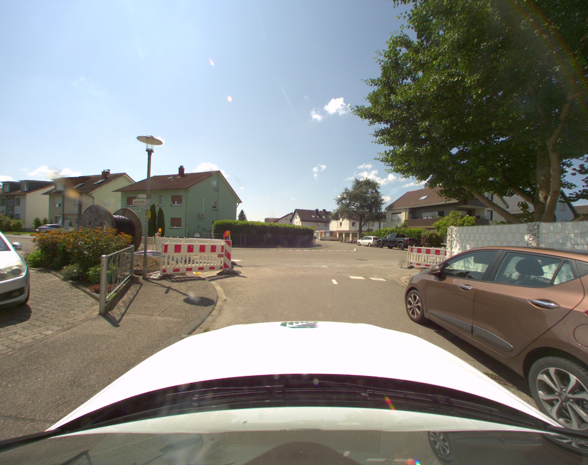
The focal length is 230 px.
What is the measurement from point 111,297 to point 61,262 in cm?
447

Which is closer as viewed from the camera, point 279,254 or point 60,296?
point 60,296

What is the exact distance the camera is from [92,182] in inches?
1468

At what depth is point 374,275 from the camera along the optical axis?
29.7ft

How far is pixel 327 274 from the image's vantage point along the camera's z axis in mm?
8667

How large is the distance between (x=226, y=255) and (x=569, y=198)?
10844mm

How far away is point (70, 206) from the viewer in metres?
35.4

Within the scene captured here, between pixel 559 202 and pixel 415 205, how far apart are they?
1313 inches

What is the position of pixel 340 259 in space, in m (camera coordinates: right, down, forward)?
(2.78, 1.60, 13.74)

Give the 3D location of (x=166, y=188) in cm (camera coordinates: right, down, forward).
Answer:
(-1510, -512, 2748)

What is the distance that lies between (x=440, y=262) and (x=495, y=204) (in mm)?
4613

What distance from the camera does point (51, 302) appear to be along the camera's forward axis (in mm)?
4336

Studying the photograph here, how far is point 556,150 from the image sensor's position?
197 inches

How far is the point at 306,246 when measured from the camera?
92.6ft

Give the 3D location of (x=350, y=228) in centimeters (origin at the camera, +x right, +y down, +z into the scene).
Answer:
(1586, -98, 6452)

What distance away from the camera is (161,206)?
28.9 m

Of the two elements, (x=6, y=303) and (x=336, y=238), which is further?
(x=336, y=238)

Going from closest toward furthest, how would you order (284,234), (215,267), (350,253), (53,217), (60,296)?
(60,296), (215,267), (350,253), (284,234), (53,217)

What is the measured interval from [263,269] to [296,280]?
236 cm

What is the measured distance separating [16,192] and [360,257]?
59.6 metres

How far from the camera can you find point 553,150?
16.6 ft

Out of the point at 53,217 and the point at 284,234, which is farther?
the point at 53,217

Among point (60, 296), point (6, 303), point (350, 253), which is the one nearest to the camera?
point (6, 303)
